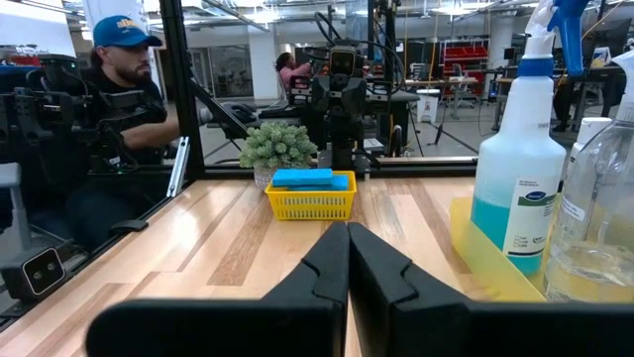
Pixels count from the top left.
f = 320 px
I'd like the distance from the camera to the surface at column 504, row 299. I need it in millimetres. Reply in plain English.
From where the picture was taken, the surface at column 504, row 299 is about 332mm away.
How far into the scene is the surface at column 311, row 196, counting from the camera? I need it in millimetres. Reply in plain English.
In this image, the depth of the surface at column 311, row 196 is roughly 533mm.
Estimate the distance from the camera to the surface at column 118, row 153. I need it in millimetres. Reply in plain English.
From where the picture was taken, the surface at column 118, row 153 is about 801mm away.
Give the range difference of the surface at column 208, row 287 relative to the surface at column 580, row 214. I need it in millimetres. Reply in plain English.
The front-to-back separation from the surface at column 580, row 214 back to the surface at column 208, row 287 is 102mm.
How far is the surface at column 118, row 153 located from the surface at column 504, row 299? I need it in millimetres. Reply in plain English.
In the real scene, the surface at column 118, row 153 and the surface at column 504, row 299 are separated by 857mm, point to point.
How do the surface at column 289, row 172 and the surface at column 609, row 231 compare, which is closer to the camera? Reply in plain English.
Of the surface at column 609, row 231 and the surface at column 289, row 172, the one nearer the lens is the surface at column 609, row 231.
Please determine how far apart the surface at column 311, row 196 and the surface at column 289, row 172 are. I need it in millimetres. Reply in plain English.
In the real scene, the surface at column 311, row 196 and the surface at column 289, row 172 are separated by 73mm, point to point.
